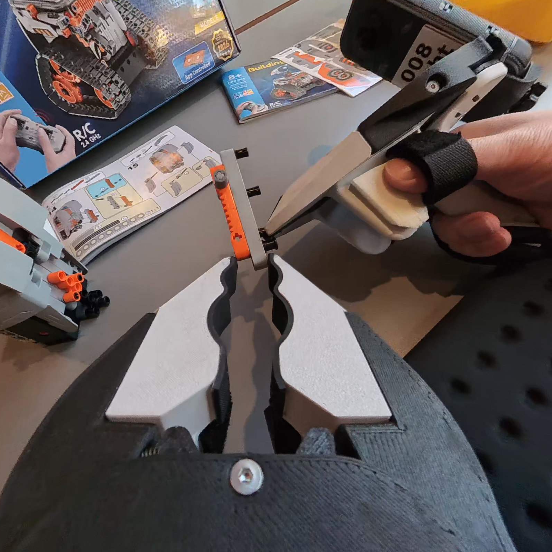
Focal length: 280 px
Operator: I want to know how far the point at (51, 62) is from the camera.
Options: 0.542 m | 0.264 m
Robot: 0.264 m
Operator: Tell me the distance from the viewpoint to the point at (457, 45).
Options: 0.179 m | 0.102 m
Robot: 0.179 m
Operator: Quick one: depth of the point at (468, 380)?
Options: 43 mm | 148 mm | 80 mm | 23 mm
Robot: 148 mm
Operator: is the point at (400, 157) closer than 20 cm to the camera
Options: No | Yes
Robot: Yes
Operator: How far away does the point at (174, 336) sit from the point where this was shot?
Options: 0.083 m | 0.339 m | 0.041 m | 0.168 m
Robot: 0.083 m
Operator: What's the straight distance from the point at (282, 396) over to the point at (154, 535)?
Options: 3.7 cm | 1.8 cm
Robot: 3.7 cm
